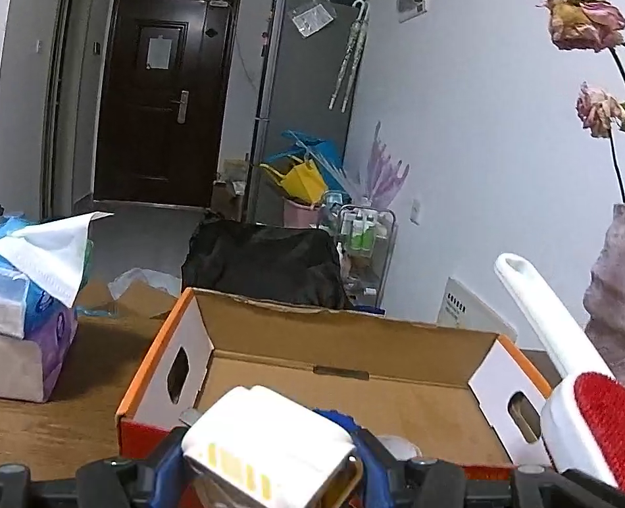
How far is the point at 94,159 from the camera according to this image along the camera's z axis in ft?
14.133

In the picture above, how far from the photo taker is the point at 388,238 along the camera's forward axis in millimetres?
2077

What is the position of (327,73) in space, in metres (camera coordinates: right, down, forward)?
(0.107, -1.109, 2.882)

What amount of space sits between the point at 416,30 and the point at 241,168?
2.679m

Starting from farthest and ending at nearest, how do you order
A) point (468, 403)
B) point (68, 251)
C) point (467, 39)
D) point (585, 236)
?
point (467, 39) → point (585, 236) → point (468, 403) → point (68, 251)

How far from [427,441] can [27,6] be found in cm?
297.5

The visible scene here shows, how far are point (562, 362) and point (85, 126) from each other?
4476 mm

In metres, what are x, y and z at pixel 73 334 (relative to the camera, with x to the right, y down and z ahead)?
(-0.240, 0.077, 0.450)

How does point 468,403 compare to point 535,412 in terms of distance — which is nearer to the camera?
point 535,412

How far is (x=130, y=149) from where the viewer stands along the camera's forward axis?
14.330ft

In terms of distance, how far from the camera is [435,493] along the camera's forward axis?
85 mm

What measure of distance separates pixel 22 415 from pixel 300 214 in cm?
226.8

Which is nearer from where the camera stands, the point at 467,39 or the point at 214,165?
the point at 467,39

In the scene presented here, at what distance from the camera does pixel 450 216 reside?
5.364 feet

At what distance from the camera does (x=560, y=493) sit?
8.4cm

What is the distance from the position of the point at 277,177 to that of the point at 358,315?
232.8 cm

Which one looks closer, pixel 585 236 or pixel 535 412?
pixel 535 412

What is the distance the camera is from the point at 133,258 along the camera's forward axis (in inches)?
117.21

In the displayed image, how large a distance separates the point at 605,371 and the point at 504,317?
44.30 inches

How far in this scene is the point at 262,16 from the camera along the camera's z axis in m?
4.239

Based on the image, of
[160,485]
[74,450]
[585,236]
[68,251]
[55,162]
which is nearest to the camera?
[160,485]

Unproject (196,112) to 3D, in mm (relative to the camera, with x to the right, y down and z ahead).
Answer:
(-1059, -1350, 4410)

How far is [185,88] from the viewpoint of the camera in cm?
432.2
